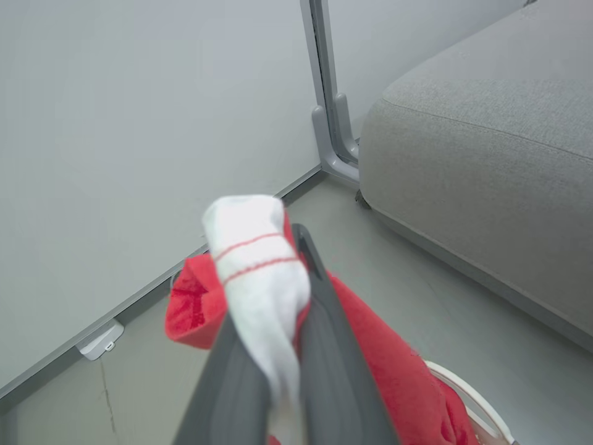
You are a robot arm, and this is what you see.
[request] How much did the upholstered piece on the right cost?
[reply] Can't tell from the photo.
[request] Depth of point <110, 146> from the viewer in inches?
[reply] about 20.0 inches
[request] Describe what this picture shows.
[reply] A gripper holds up white cloth with red stitched lines and some red fabric above a grey floor, with pale panels behind and a light grey upholstered piece on the right.
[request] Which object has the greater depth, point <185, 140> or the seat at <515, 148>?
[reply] point <185, 140>
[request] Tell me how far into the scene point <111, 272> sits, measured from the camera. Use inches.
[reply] about 24.1 inches
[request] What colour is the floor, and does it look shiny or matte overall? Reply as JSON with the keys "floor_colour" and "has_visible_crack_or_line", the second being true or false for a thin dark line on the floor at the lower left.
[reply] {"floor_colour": "grey", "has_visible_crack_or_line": true}
